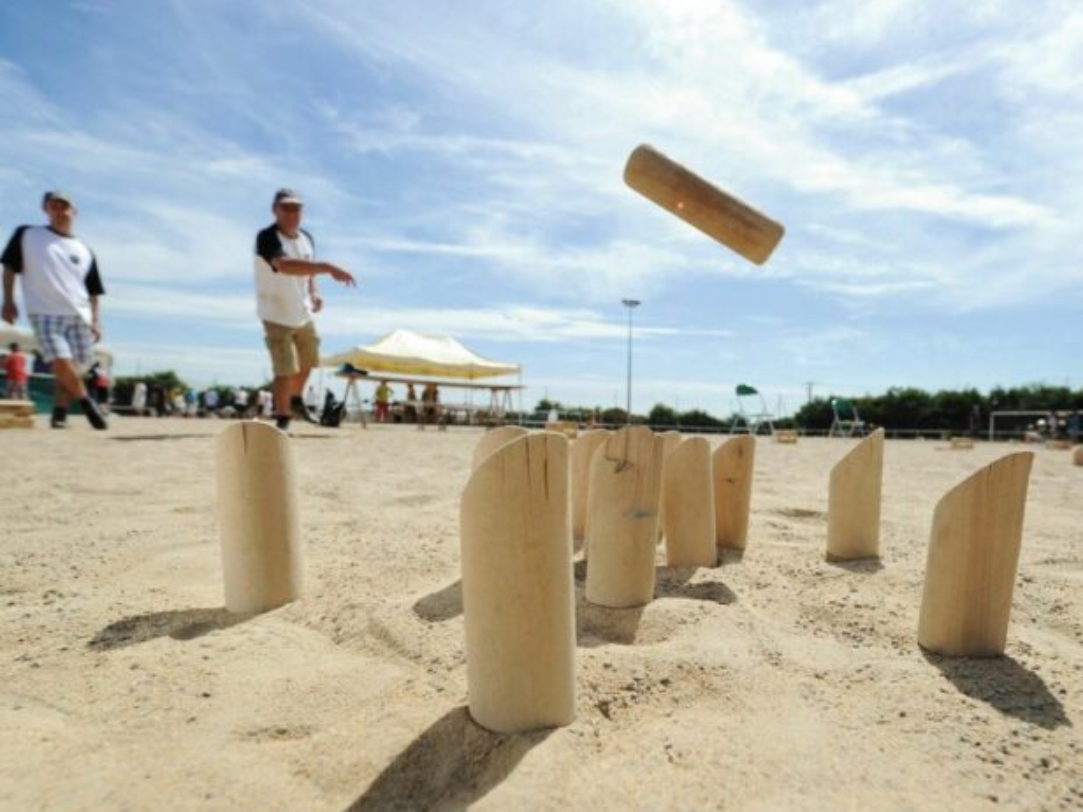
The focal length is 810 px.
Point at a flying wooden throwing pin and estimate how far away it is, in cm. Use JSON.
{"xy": [702, 204], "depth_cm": 94.7}
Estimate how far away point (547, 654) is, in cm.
75.2
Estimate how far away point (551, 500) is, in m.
0.76
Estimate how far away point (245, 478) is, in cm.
98.6
